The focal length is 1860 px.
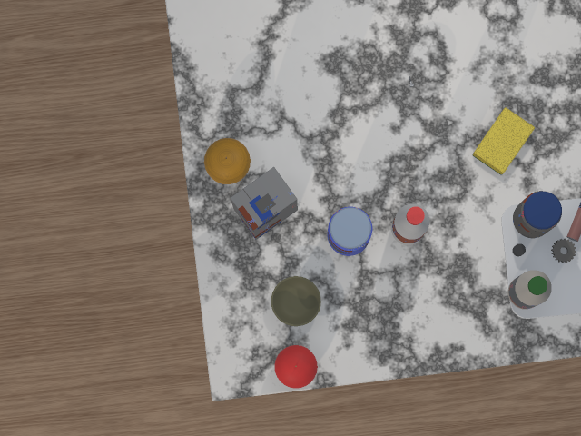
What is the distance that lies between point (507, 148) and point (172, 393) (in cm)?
102.9

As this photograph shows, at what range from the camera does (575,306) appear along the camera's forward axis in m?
3.169

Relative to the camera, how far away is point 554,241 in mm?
3181

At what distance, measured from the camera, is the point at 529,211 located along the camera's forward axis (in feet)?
9.976

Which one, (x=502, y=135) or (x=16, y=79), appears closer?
(x=502, y=135)

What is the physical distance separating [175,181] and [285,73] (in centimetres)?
69.3

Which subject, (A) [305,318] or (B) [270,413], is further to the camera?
(B) [270,413]

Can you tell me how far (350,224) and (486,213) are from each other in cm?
28.4

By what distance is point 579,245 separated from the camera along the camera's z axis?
318.0 centimetres

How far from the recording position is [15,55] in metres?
4.048

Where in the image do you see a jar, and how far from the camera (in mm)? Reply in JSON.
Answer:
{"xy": [349, 231], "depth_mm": 3229}

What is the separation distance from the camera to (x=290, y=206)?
3.232m

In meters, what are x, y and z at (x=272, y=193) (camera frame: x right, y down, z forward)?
(-0.030, -0.041, 3.189)

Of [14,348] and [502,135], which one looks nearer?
[502,135]

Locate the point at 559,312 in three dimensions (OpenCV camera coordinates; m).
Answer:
(0.458, 0.160, 3.169)

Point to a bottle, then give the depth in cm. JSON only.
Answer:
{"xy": [529, 290], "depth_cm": 300.1}

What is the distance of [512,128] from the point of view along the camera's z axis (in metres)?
3.343

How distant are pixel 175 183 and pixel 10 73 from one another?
1.423 ft

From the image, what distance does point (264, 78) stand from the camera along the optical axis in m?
3.394
